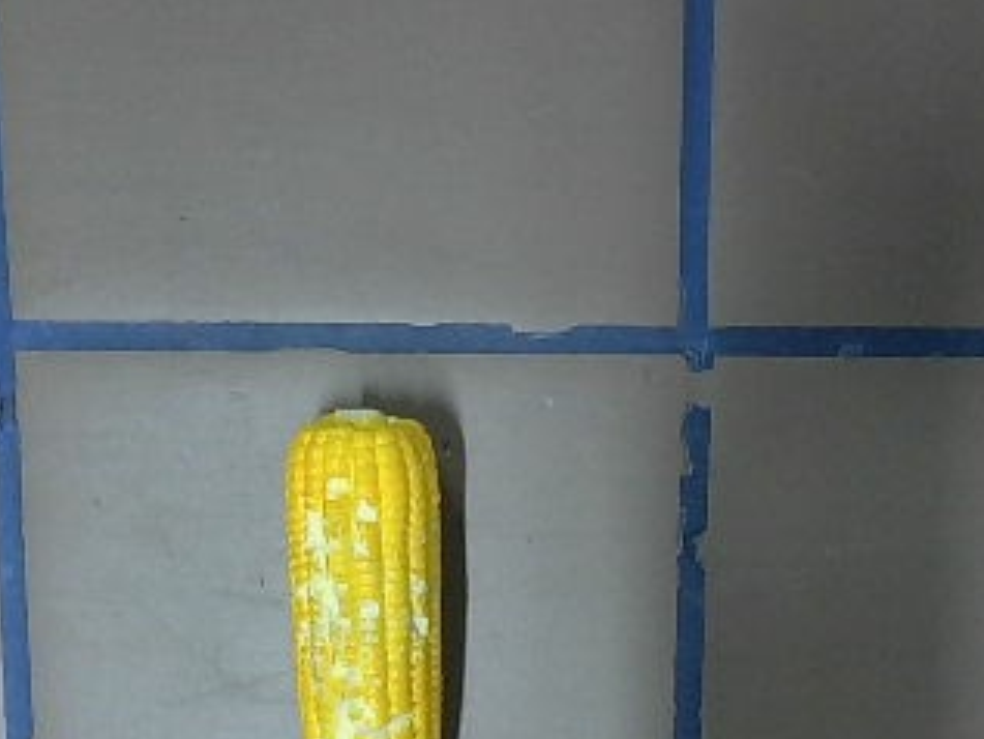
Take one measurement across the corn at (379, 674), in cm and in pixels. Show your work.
Physical size ≈ 4.7 cm
Edge pixels: (299, 676), (438, 674)
Size in pixels = √((438 − 299)² + (676 − 674)²) = 139 px
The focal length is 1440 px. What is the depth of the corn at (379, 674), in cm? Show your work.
Depth = focal length × physical size ÷ size in pixels = 1440 × 4.7 ÷ 139 = 48.7 cm
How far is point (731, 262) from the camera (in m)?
0.488
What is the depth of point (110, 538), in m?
0.509
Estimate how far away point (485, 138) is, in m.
0.482
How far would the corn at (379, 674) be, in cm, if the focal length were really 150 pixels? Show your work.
Depth = focal length × physical size ÷ size in pixels = 150 × 4.7 ÷ 139 = 5.1 cm
